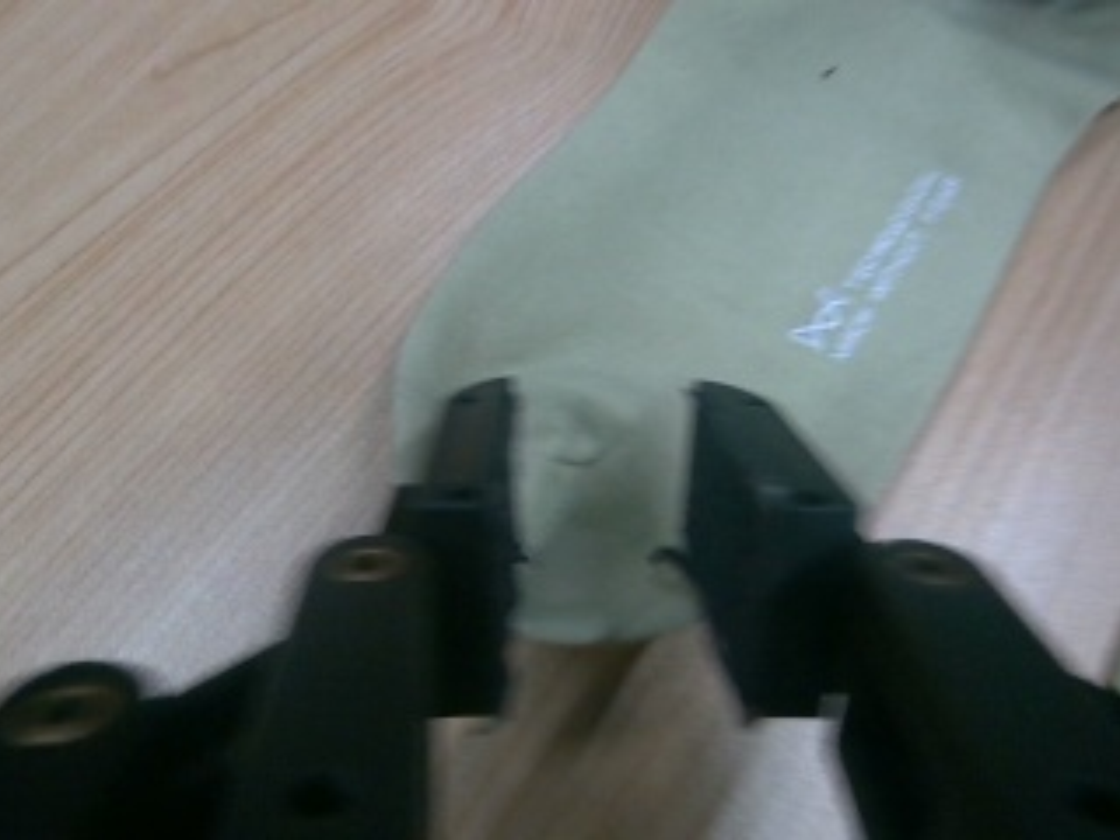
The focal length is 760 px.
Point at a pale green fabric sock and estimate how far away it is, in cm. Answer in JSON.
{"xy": [750, 239], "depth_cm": 13.7}
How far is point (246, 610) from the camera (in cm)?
11.6
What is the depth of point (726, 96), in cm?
14.8
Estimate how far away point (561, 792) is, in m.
0.11
